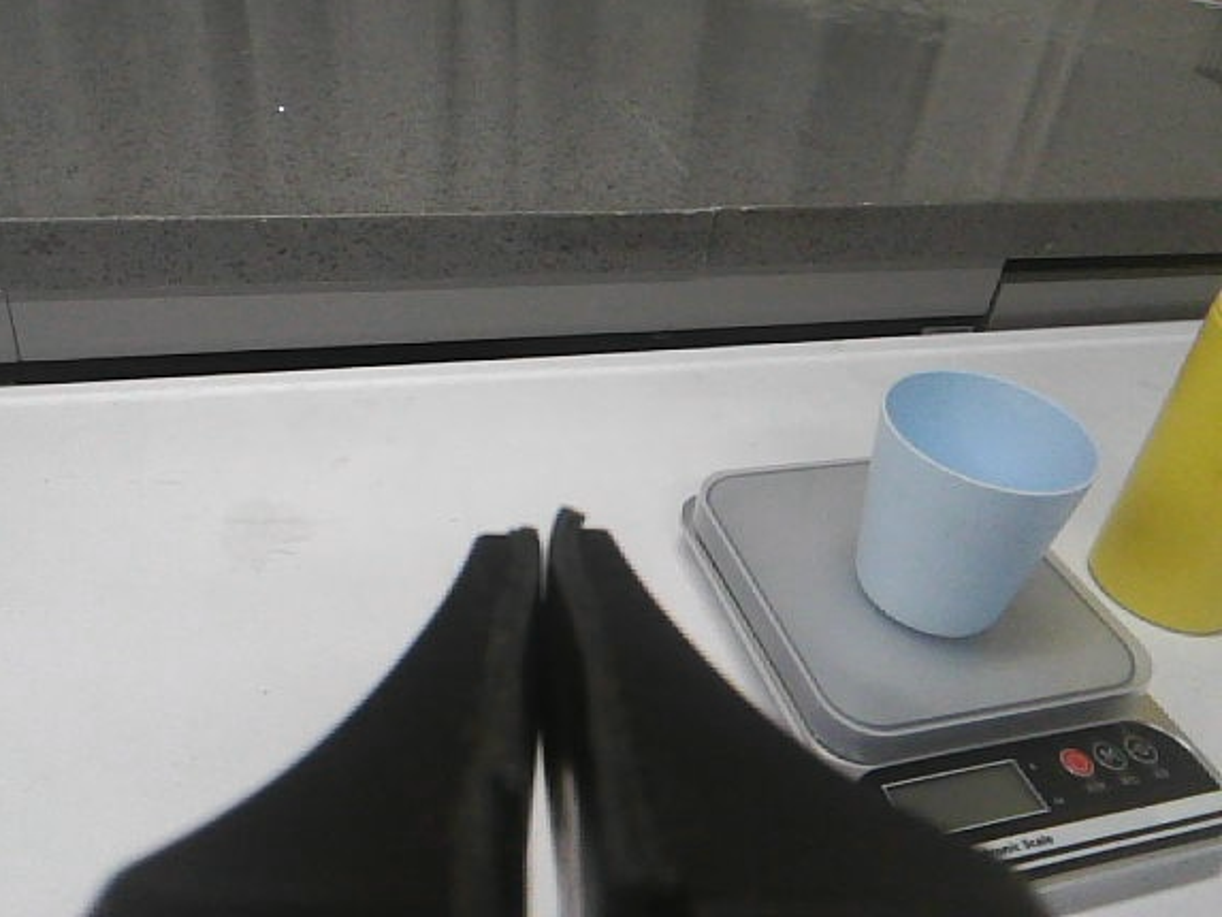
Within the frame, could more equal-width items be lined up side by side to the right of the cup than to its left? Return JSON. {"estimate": "no"}
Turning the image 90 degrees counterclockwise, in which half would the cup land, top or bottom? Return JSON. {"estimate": "top"}
